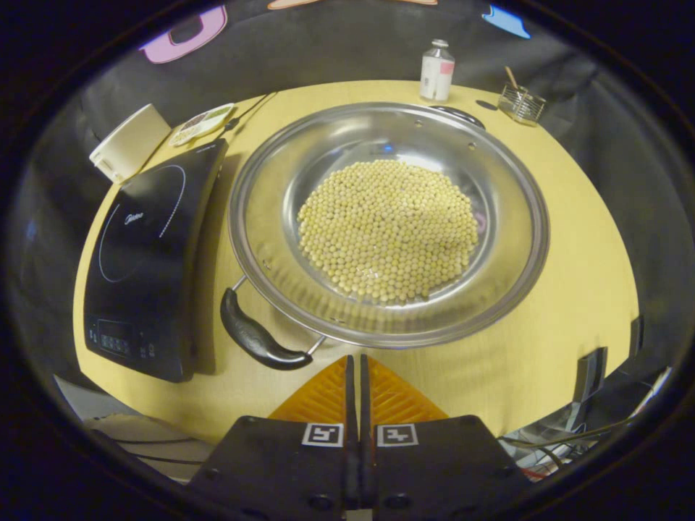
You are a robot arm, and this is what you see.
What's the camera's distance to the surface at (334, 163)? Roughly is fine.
10 in.
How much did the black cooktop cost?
The photo doesn't show its price, so I can't tell.
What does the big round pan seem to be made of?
It seems to be made of shiny metal, probably stainless steel.
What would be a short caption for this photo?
Pan of soybeans beside a cooktop
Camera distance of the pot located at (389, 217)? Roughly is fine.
9 in.
